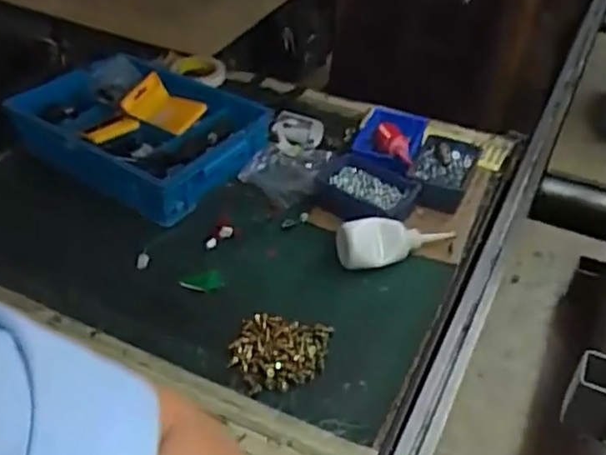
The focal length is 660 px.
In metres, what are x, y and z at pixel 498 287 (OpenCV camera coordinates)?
(0.274, 0.084, 0.925)

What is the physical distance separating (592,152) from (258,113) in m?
0.618

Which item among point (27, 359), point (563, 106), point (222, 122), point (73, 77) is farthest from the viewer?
point (563, 106)

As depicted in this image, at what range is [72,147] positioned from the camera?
1.082 meters

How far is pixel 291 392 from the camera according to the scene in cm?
76.3

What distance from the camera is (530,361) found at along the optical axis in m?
0.836

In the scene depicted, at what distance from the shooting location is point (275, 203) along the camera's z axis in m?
1.056

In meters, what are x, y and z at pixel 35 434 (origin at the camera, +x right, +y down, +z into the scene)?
(-0.104, 0.081, 0.257)

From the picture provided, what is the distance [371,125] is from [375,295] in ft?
1.340

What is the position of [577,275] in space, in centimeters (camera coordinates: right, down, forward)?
(37.0, 6.5, 89.4)

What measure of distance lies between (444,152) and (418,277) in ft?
0.883

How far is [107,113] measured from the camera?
46.51 inches

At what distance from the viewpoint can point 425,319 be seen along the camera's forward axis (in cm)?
86.3

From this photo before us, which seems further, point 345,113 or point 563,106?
point 563,106

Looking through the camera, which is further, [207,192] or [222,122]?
[222,122]

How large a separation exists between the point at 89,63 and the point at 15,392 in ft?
3.892

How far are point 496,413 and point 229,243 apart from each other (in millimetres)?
430

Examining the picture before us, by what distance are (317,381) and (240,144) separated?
0.477 m

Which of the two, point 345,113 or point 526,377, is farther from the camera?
point 345,113

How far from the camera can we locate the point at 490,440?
74.3cm

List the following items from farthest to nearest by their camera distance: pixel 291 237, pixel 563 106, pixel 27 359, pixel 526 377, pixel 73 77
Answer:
pixel 563 106
pixel 73 77
pixel 291 237
pixel 526 377
pixel 27 359

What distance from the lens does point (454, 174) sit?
108.7 centimetres

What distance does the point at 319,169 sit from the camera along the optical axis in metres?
1.144
